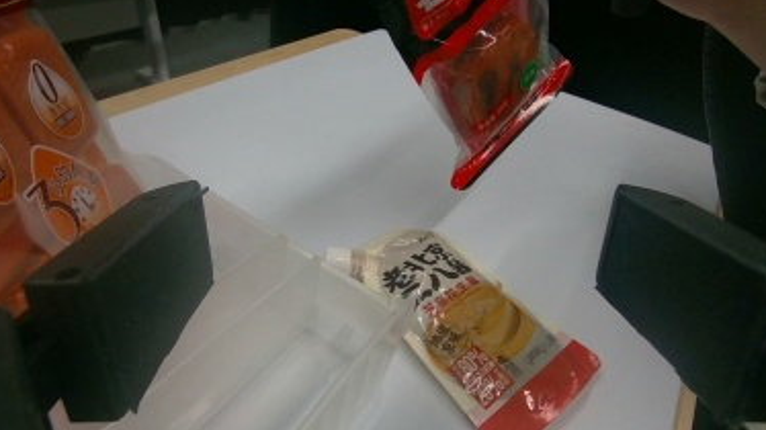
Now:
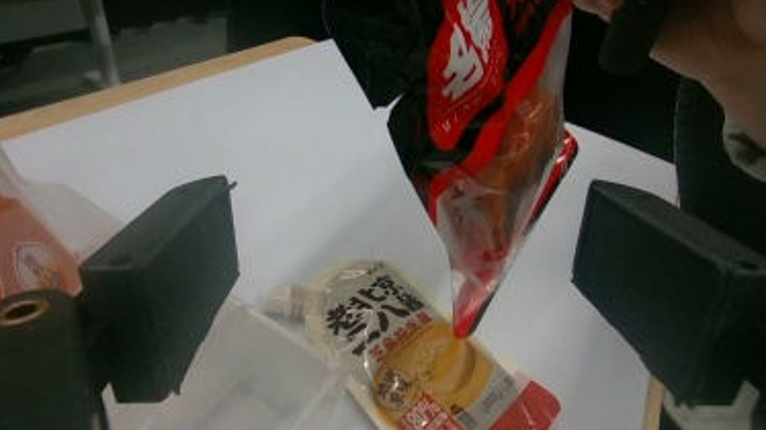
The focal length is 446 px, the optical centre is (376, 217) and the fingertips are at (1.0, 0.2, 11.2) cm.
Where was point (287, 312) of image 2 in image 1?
[348, 271]
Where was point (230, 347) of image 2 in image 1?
[299, 297]
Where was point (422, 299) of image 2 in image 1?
[470, 265]
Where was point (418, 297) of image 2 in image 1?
[466, 263]
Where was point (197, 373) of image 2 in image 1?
[267, 323]
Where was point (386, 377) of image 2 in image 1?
[438, 330]
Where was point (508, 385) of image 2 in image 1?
[551, 342]
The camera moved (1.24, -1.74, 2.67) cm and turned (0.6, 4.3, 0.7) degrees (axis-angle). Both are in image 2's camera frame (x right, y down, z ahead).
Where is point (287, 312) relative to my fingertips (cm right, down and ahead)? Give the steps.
Match in image 1: (348, 271)
Lens distortion: small
Without the rotation = (348, 271) rotated by (-0.6, -4.3, -0.7) degrees = (315, 277)
Shift in y = 277 - 312 = -35 px
Pixels from centre = 277 - 217 = 60 px
Depth = (focal length * move down - pixels from centre * move ahead) / shift = (446 * (-1.74) - 60 * 2.67) / (-35) = (-776.04 - 160.2) / (-35) = -936.24 / (-35) = 26.7 cm
Right of the camera = (x - centre x) * depth / focal length = (287 - 376) * 26.7 / 446 = -5.3 cm
Down from the camera = (y - centre y) * depth / focal length = (312 - 217) * 26.7 / 446 = 5.7 cm
From the fingertips = (right, down, depth) - fingertips = (-5.3, 5.7, 26.7) - (1.0, 0.2, 11.2) = (-6.3, 5.5, 15.5) cm
Between the fingers? no
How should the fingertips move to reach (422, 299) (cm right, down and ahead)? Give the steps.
Match in image 1: (470, 265)
Lens distortion: small
Without the rotation = (470, 265) rotated by (-0.6, -4.3, -0.7) degrees = (436, 268)
Shift in y = 268 - 299 = -31 px
Pixels from centre = 268 - 217 = 51 px
Depth = (focal length * move down - pixels from centre * move ahead) / shift = (446 * (-1.74) - 51 * 2.67) / (-31) = (-776.04 - 136.17) / (-31) = -912.21 / (-31) = 29.4 cm
Right of the camera = (x - centre x) * depth / focal length = (422 - 376) * 29.4 / 446 = 3.0 cm
Down from the camera = (y - centre y) * depth / focal length = (299 - 217) * 29.4 / 446 = 5.4 cm
From the fingertips = (right, down, depth) - fingertips = (3.0, 5.4, 29.4) - (1.0, 0.2, 11.2) = (2.0, 5.2, 18.2) cm
Between the fingers? no
